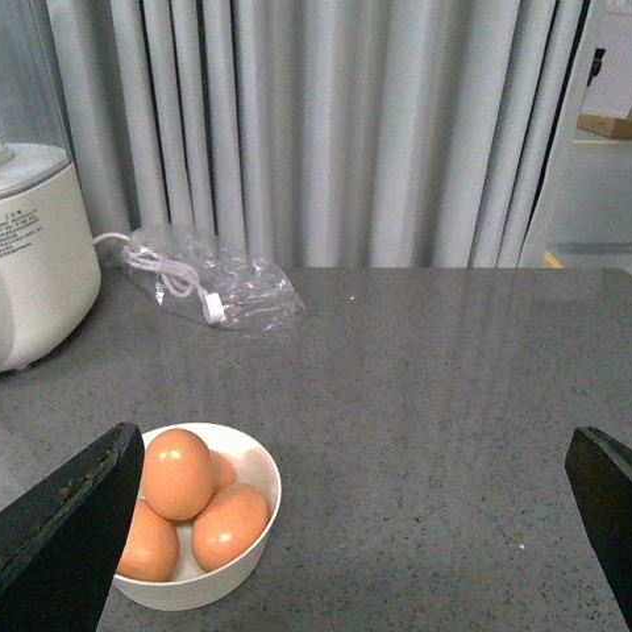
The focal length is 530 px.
**Question:** How far is the bowl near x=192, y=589 displaced sideways from the gripper fingers, in cm?
**Answer:** 6.5 cm to the left

**Question:** The bowl - up or down from the gripper's centerline in the wrist image?
**Answer:** down

**Question:** Give the along-axis distance from the fingertip plane to the bowl. Report lengths in cm.
**Answer:** 8.7 cm

